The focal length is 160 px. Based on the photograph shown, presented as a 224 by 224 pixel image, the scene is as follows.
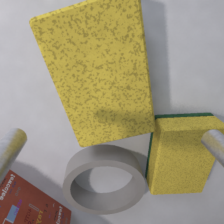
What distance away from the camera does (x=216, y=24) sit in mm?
135

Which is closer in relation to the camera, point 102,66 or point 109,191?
point 102,66

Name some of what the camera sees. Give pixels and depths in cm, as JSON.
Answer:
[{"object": "sponge", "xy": [99, 67], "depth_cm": 11.1}]

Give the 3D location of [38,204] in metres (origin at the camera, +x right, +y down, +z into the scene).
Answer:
(-0.091, 0.115, 0.195)

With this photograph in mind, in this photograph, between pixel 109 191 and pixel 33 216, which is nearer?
pixel 33 216

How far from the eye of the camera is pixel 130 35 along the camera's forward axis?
10.4 cm

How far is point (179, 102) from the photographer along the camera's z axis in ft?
0.543

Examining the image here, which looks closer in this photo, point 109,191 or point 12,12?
point 12,12

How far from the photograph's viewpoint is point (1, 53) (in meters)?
0.128

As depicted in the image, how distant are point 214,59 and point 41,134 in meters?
0.178

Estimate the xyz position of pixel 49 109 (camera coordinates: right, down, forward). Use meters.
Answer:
(-0.062, -0.002, 0.156)

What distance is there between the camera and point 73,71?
11.1 cm

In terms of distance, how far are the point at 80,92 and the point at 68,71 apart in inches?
0.66

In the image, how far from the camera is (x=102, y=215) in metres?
0.248

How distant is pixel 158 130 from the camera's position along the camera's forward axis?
0.512 feet

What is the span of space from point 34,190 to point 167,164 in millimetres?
165

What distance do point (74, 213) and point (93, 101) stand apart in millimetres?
202

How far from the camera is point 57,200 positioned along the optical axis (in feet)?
0.733
